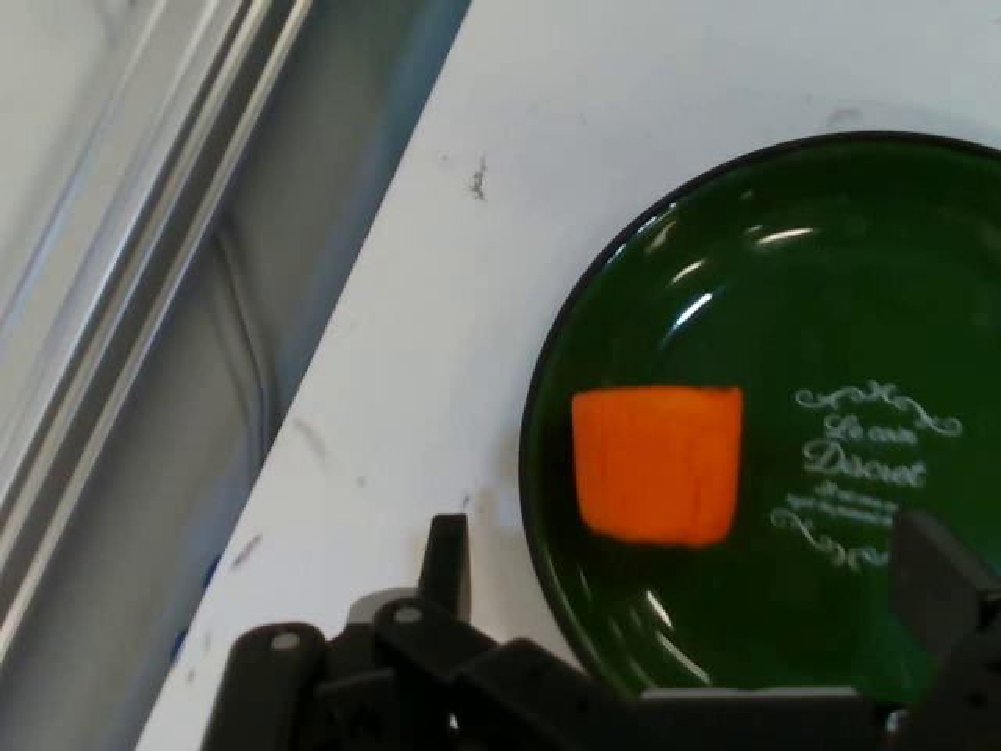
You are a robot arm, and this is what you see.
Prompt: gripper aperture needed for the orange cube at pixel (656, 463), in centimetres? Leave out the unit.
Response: 5.4

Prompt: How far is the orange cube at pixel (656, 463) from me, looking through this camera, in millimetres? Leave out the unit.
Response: 302

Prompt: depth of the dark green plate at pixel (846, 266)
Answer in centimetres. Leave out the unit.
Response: 34.8

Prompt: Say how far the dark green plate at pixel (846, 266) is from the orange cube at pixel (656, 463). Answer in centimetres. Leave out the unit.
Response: 11.3

